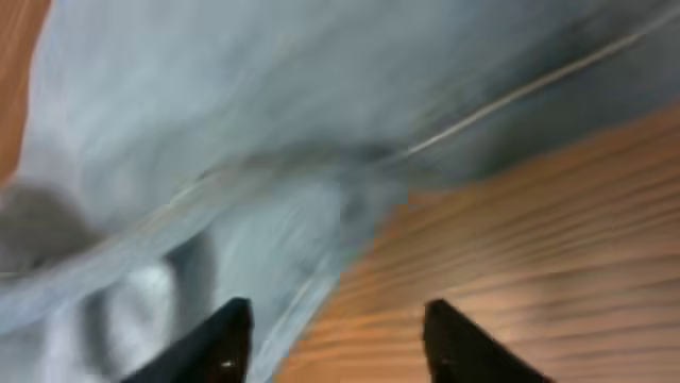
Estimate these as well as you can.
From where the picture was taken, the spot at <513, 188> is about 12.2 cm away.
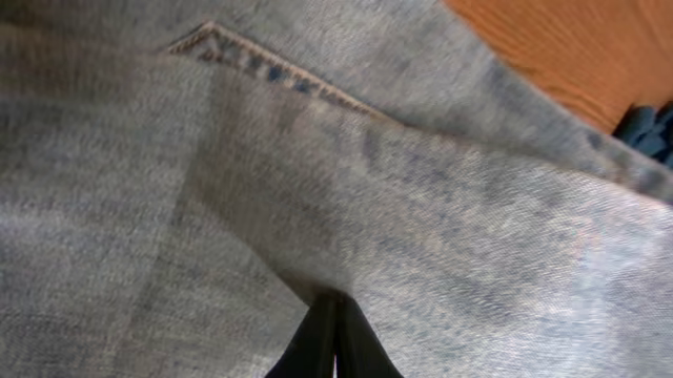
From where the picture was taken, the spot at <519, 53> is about 23.2 cm away.
